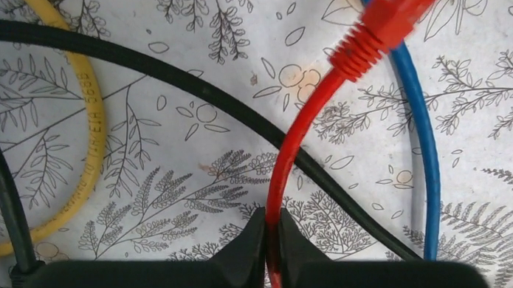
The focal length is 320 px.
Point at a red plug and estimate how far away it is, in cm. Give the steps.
Location: (390, 16)
Endpoints: (364, 11), (401, 41)
Size in the image = √((401 - 364)² + (41 - 11)²) = 48 px
Physical size ≈ 1.3 cm
Depth = focal length · physical size / size in the image = 320 · 1.3 / 48 = 8.7 cm
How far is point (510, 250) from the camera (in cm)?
17.7
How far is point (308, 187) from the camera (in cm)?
14.8
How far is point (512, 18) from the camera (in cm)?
12.0
